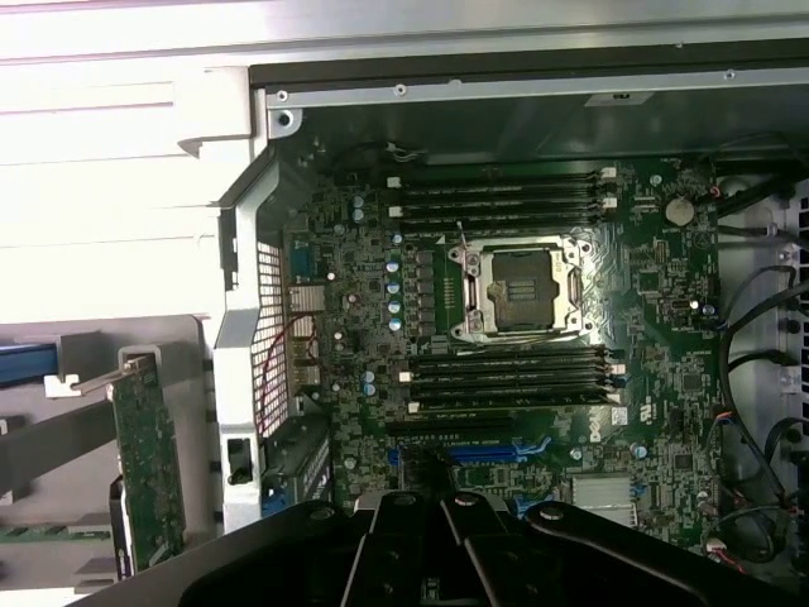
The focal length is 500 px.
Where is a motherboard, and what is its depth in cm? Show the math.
Position in the image: (510, 319)
Edges: (295, 362), (716, 352)
Span in the image = sqrt((716 - 295)^2 + (362 - 352)^2) = 421 px
Physical span: about 30.3 cm
Depth = focal length * physical span / span in the image = 500 * 30.3 / 421 = 36.0 cm
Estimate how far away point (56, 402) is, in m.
0.382
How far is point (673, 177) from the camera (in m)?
0.354
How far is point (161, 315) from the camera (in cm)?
38.1
